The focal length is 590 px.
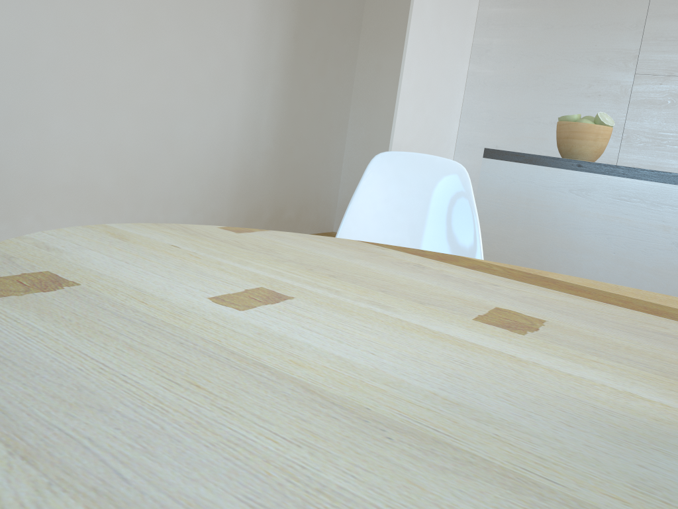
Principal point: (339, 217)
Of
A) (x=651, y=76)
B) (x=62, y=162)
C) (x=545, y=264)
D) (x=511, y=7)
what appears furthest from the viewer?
(x=511, y=7)

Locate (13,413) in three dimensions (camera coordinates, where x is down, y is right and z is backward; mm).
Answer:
(117, -193, -348)

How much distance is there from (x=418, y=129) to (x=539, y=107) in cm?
89

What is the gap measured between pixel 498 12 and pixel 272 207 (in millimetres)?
2276

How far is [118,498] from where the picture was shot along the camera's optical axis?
0.94ft

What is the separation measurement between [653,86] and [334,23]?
2606mm

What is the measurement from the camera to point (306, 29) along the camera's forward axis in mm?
4770

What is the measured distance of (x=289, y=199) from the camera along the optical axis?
16.4 ft

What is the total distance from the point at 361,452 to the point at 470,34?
4.17 m

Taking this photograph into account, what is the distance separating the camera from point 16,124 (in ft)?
9.88

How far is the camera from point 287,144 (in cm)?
485

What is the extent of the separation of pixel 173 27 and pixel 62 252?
329cm

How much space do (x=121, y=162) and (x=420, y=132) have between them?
1.88 metres

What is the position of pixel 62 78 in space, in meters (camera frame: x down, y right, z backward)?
(-0.75, -1.49, -3.16)

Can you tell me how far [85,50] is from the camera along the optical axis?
10.6ft

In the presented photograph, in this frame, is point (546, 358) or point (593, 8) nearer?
point (546, 358)

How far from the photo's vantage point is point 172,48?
3.72 metres

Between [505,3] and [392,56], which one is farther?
[392,56]

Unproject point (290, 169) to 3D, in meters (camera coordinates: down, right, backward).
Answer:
(-0.40, -0.41, -4.95)

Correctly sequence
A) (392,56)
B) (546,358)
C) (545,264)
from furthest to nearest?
(392,56) > (545,264) > (546,358)

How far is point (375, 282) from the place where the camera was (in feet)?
2.61

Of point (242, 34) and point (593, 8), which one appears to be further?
point (242, 34)

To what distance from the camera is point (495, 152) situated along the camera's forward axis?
2330 mm
